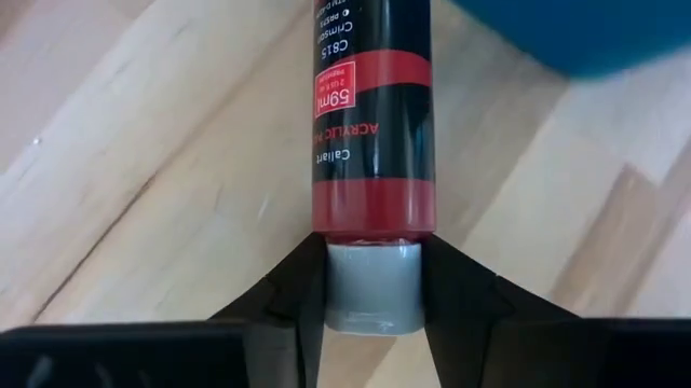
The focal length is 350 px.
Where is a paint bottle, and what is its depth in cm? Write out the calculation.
Location: (373, 129)
Endpoints: (313, 167), (433, 167)
Apparent span = 433 - 313 = 120 px
Actual span ≈ 3.1 cm
Depth = focal length * actual span / apparent span = 350 * 3.1 / 120 = 9.0 cm
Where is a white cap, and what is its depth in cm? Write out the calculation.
Location: (373, 278)
Endpoints: (374, 246), (374, 334)
Apparent span = 334 - 246 = 88 px
Actual span ≈ 2.2 cm
Depth = focal length * actual span / apparent span = 350 * 2.2 / 88 = 8.8 cm
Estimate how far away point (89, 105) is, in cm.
11.6
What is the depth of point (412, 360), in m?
0.11
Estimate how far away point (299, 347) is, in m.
0.06
